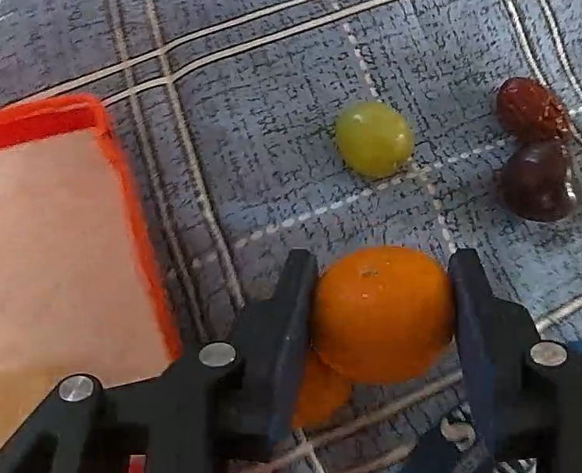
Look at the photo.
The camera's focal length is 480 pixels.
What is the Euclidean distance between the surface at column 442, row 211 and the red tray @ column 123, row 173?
The direct distance between the surface at column 442, row 211 and the red tray @ column 123, row 173 works out to 0.104 metres.

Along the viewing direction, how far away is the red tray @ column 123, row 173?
Measured from the camera, the red tray @ column 123, row 173 is 0.138 metres away.

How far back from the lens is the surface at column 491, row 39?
Along the camera's viewing axis, the surface at column 491, row 39 is 0.170 metres out.

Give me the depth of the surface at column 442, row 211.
In this image, the depth of the surface at column 442, row 211 is roughly 0.159 metres.

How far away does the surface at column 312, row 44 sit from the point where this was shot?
In camera coordinates, the surface at column 312, row 44 has a depth of 0.173 metres.

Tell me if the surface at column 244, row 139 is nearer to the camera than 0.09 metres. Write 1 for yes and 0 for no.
0

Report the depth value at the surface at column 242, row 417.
The estimated depth of the surface at column 242, row 417 from the camera is 0.077 metres.

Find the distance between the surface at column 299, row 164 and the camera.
The distance between the lens and the surface at column 299, row 164 is 0.166 metres.

